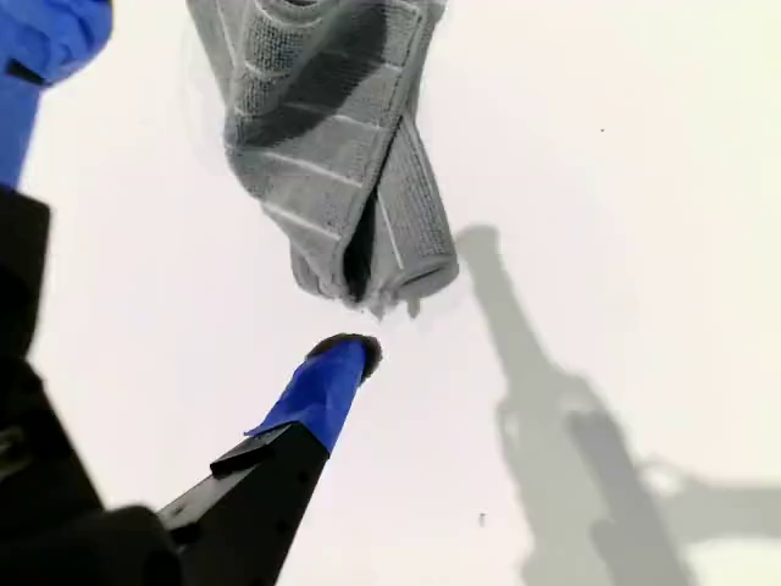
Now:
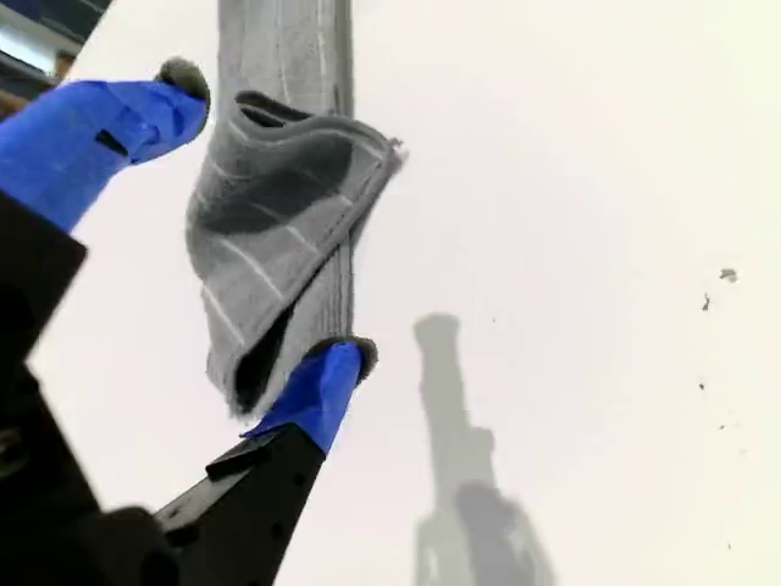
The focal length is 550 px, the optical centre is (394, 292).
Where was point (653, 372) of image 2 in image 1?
[759, 122]
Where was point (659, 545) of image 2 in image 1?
out of view
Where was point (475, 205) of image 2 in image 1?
[541, 28]
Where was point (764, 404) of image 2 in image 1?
out of view
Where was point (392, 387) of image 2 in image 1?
[500, 224]
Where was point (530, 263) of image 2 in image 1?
[614, 64]
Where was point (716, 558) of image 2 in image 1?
out of view
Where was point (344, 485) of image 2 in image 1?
[477, 322]
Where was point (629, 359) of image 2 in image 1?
[733, 118]
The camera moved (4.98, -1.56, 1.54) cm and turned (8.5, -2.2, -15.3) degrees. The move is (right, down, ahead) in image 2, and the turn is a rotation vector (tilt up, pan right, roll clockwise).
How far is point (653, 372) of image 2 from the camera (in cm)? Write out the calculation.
Same point in image 1: (759, 122)
Lens distortion: small
Without the rotation = (759, 122) rotated by (-8.5, 2.2, 15.3) degrees = (804, 308)
Shift in x = 804 - 653 = 151 px
Pixels from centre = 804 - 394 = 410 px
Depth = (focal length × move right - pixels from centre × move ahead) / shift = (550 × 4.98 - 410 × 1.54) / 151 = (2739 - 631.4) / 151 = 2107.6 / 151 = 14.0 cm
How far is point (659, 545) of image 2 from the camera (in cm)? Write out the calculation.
Same point in image 1: out of view, so can't triangulate
Depth ≈ 13.4 cm
